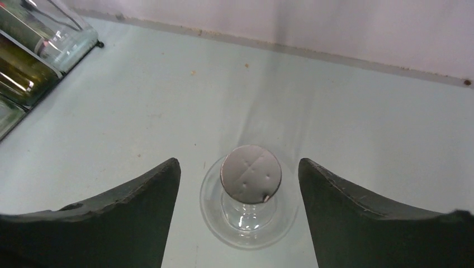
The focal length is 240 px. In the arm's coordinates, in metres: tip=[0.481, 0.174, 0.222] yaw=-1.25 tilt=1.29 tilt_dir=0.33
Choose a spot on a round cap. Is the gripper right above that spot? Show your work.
Round cap: pixel (251, 168)
Where the gripper would land: (237, 163)
Error right in the picture ≈ 0.009 m
Error up in the picture ≈ -0.009 m
Picture right, in the arm's axes = (cos(yaw), sin(yaw)) = (cos(-1.25), sin(-1.25)) = (0.315, -0.949)
Picture up, in the arm's axes = (-sin(yaw), cos(yaw)) = (0.949, 0.315)
Move = error right × picture right + error up × picture up = 0.009 × (0.315, -0.949) + (-0.009) × (0.949, 0.315) = (-0.006, -0.011) m
New position = tip + move = (0.481, 0.174) + (-0.006, -0.011) = (0.475, 0.163) m
Length of the move = √((-0.006)² + (-0.011)²) = 0.013 m
Lined up (within 0.02 m)? 0.013 < 0.02, so yes
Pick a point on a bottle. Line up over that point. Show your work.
Bottle: pixel (48, 28)
Where the gripper would land: (237, 163)
Error right in the picture ≈ -0.282 m
Error up in the picture ≈ 0.239 m
Picture right, in the arm's axes = (cos(yaw), sin(yaw)) = (cos(-1.25), sin(-1.25)) = (0.315, -0.949)
Picture up, in the arm's axes = (-sin(yaw), cos(yaw)) = (0.949, 0.315)
Move = error right × picture right + error up × picture up = -0.282 × (0.315, -0.949) + 0.239 × (0.949, 0.315) = (0.138, 0.343) m
New position = tip + move = (0.481, 0.174) + (0.138, 0.343) = (0.619, 0.517) m
Length of the move = √(0.138² + 0.343²) = 0.370 m
Lined up to begin with (within 0.02 m)? 0.370 ≥ 0.02, so no
